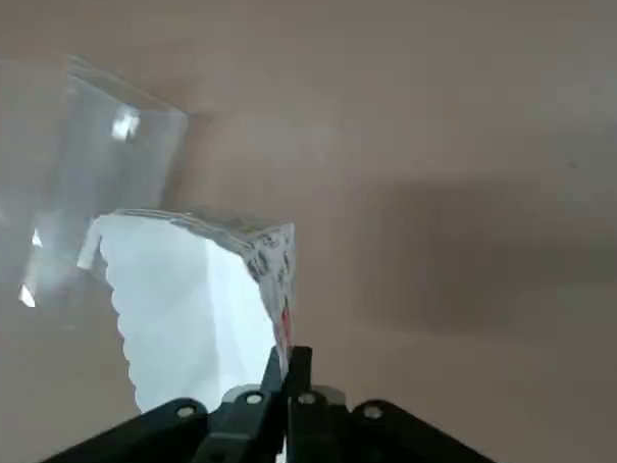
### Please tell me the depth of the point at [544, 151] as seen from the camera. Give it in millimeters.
Approximately 304 millimeters.

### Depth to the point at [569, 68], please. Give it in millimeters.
Approximately 288 millimeters.

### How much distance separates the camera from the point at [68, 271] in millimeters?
Approximately 473 millimeters.

